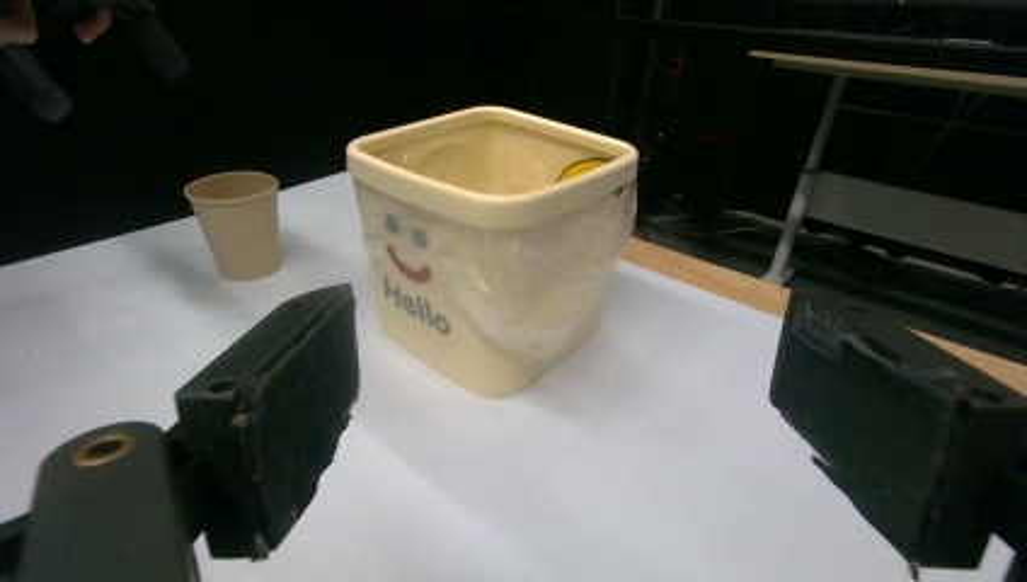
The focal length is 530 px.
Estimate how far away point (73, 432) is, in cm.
32.3
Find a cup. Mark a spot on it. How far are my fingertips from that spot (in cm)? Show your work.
Where the fingertips would meet: at (554, 321), depth ≈ 11.2 cm
Cup: at (248, 255), depth ≈ 47.0 cm
Ahead = object depth - fingertip depth = 47.0 - 11.2 = 35.8 cm
Right of the fingertips ≈ -24.6 cm
Down from the fingertips ≈ -3.7 cm
Total distance = sqrt(ahead^2 + right^2 + down^2) = sqrt(35.8^2 + (-24.6)^2 + (-3.7)^2) = 43.6 cm
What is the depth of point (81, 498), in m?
0.051
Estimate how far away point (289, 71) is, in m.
0.854
